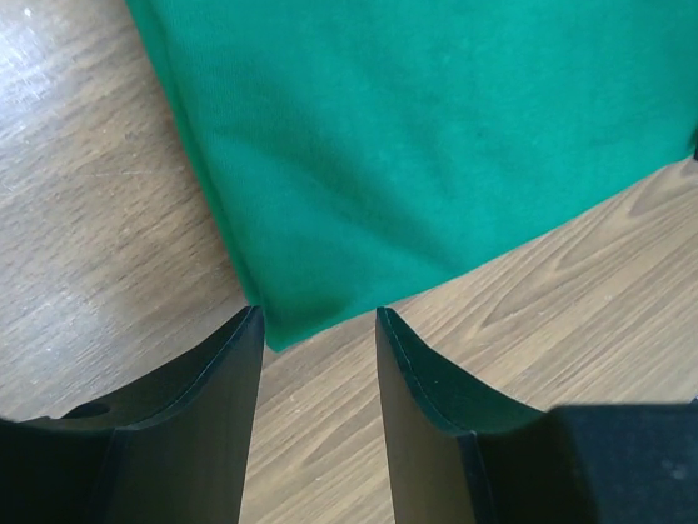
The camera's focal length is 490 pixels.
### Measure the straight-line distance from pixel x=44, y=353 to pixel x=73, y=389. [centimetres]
1.6

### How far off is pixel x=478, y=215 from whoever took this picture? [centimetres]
16.2

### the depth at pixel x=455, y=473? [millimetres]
52

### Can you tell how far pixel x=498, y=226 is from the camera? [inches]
6.6

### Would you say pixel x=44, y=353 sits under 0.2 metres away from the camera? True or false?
True.

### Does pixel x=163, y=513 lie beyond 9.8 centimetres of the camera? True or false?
False.

